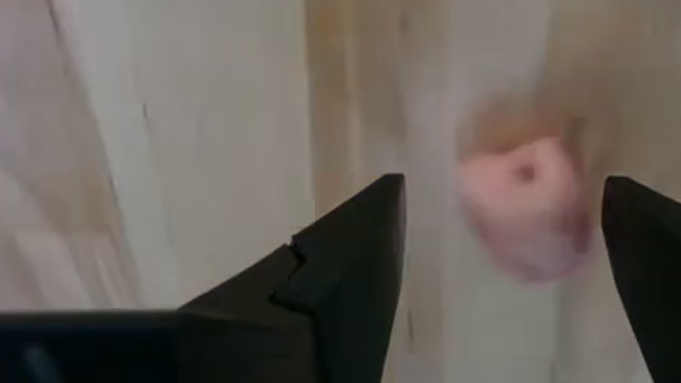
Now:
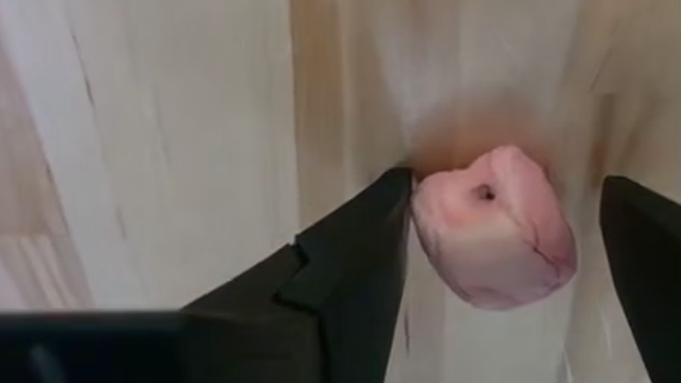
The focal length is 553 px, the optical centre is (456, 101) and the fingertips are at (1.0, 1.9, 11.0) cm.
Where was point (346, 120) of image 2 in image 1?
[352, 136]
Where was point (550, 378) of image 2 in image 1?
[546, 373]
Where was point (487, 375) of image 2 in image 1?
[487, 366]
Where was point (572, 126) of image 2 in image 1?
[548, 143]
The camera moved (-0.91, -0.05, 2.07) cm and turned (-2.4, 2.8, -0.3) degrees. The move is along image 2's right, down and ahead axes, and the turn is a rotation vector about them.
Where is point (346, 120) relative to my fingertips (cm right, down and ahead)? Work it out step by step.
Match in image 1: (352, 136)
Lens distortion: small
Corrected for the turn = (352, 136) rotated by (2.4, -2.8, 0.3) degrees = (324, 112)
Parallax in x = 324 - 346 = -22 px
Pixels from centre = 324 - 456 = -132 px
Depth = (focal length * move right - pixels from centre * move ahead) / parallax = (553 * (-0.91) - (-132) * 2.07) / (-22) = (-503.23 - (-273.24)) / (-22) = -229.99 / (-22) = 10.5 cm
Right of the camera = (x - centre x) * depth / focal length = (346 - 456) * 10.5 / 553 = -2.1 cm
Down from the camera = (y - centre y) * depth / focal length = (120 - 101) * 10.5 / 553 = 0.4 cm
From the fingertips = (right, down, depth) - fingertips = (-2.1, 0.4, 10.5) - (1.0, 1.9, 11.0) = (-3.1, -1.5, -0.5) cm
If I closed now, would that point be between the fingertips? maybe
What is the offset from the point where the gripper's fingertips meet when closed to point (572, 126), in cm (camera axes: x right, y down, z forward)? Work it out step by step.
Match in image 1: (548, 143)
Lens distortion: small
Corrected for the turn = (548, 143) rotated by (2.4, -2.8, 0.3) degrees = (520, 120)
Parallax in x = 520 - 572 = -52 px
Pixels from centre = 520 - 456 = 64 px
Depth = (focal length * move right - pixels from centre * move ahead) / parallax = (553 * (-0.91) - 64 * 2.07) / (-52) = (-503.23 - 132.48) / (-52) = -635.71 / (-52) = 12.2 cm
Right of the camera = (x - centre x) * depth / focal length = (572 - 456) * 12.2 / 553 = 2.6 cm
Down from the camera = (y - centre y) * depth / focal length = (126 - 101) * 12.2 / 553 = 0.6 cm
From the fingertips = (right, down, depth) - fingertips = (2.6, 0.6, 12.2) - (1.0, 1.9, 11.0) = (1.6, -1.3, 1.2) cm
If I closed now, would that point be between the fingertips? no
